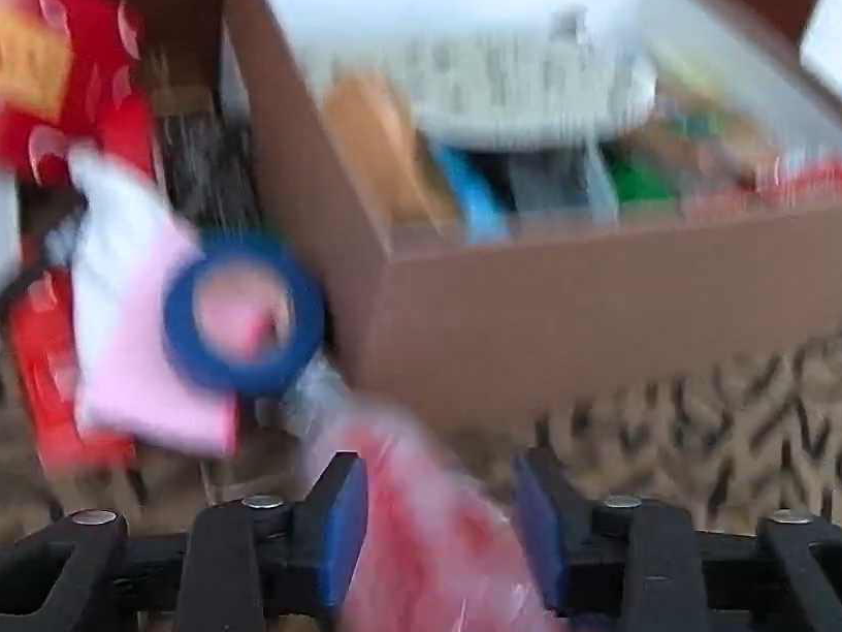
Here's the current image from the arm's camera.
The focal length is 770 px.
Input: To set a sponge in the opposite half of the image from the part of the brown cardboard box @ x=551, y=316, should the robot put it in the left or right half?
Options: right | left
Output: left
Input: To put the blue tape roll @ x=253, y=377 at the image centre by sliding the object itself, should it move right or left?
Options: left | right
Output: right
